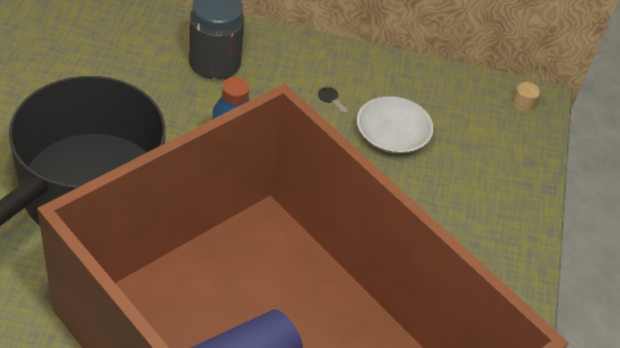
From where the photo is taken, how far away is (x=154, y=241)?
110.4 centimetres

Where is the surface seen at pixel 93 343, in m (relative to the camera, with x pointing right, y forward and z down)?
(-0.215, 1.008, 0.168)

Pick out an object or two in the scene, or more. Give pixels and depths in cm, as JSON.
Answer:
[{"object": "jar", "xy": [215, 34], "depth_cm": 127.2}, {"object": "pot", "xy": [61, 148], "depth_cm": 122.2}, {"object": "cylinder", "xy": [526, 97], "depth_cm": 133.7}]

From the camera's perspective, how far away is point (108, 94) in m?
1.197

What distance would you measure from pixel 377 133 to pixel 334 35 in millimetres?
191

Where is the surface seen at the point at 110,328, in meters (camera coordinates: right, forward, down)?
(-0.184, 0.939, 0.142)

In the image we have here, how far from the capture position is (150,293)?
110.1 cm

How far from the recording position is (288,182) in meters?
1.165

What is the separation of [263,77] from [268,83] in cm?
1.1

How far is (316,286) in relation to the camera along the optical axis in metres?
1.131

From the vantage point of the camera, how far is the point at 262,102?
3.527 feet

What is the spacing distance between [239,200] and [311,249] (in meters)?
0.099

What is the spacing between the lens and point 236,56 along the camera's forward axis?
1.316 meters

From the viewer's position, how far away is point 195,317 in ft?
3.566
